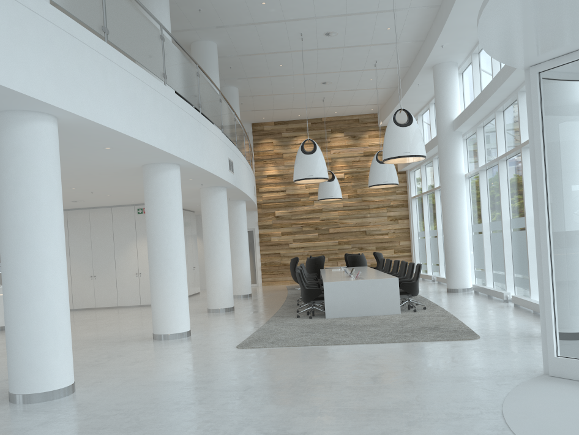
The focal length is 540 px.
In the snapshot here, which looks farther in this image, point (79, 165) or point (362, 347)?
point (79, 165)

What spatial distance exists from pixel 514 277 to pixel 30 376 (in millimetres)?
9949

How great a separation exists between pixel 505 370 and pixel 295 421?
101 inches

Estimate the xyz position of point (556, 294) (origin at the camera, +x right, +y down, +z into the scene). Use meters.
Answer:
(2.65, 0.76, 5.33)

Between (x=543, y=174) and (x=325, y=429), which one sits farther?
(x=543, y=174)

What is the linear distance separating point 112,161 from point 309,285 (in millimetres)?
4911

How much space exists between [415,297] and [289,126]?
1095 cm

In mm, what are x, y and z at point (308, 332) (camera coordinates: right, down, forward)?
(315, 1950, 9076)

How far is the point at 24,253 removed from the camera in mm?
5769

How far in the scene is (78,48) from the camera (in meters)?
6.33

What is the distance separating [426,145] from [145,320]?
10.5 metres

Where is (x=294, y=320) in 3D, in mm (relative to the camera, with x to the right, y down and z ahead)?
(105, 2064, 10828)

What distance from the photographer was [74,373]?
23.3ft

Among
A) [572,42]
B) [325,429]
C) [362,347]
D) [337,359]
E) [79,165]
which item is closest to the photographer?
[325,429]

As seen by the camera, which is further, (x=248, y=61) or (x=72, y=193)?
(x=248, y=61)

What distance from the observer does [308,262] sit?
708 inches

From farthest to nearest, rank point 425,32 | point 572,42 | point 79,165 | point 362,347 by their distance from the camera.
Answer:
point 425,32 → point 79,165 → point 362,347 → point 572,42

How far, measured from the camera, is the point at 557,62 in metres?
5.27

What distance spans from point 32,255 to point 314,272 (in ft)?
41.4

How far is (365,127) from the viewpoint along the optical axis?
22.2 metres

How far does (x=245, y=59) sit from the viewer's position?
15126mm

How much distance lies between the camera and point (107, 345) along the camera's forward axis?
923 centimetres

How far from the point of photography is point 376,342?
25.5 ft
